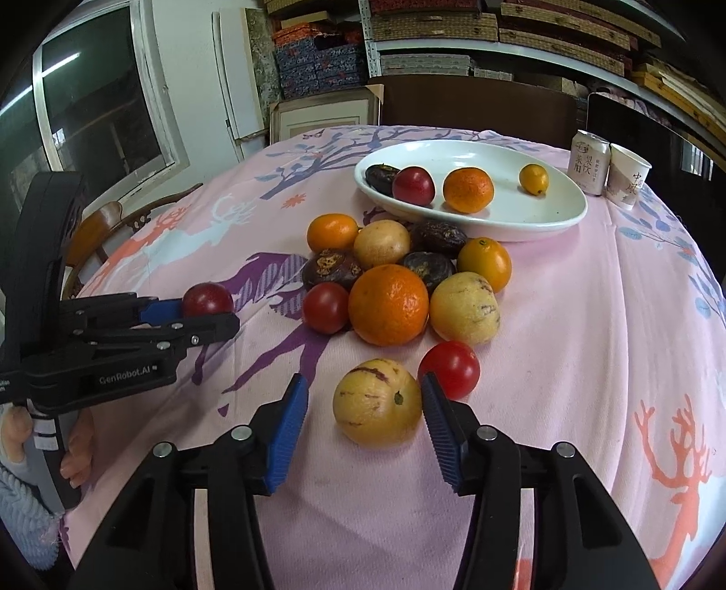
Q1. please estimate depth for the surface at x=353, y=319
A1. 15.3 centimeters or so.

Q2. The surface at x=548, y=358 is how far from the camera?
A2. About 14.0 centimeters.

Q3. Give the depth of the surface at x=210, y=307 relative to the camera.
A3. It's roughly 16.3 centimeters from the lens.

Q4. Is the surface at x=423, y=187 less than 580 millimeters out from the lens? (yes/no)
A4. Yes.

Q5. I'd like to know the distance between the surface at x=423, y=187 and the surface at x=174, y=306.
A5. Looks like 22.8 centimeters.

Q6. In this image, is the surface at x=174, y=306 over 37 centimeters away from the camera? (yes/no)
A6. No.

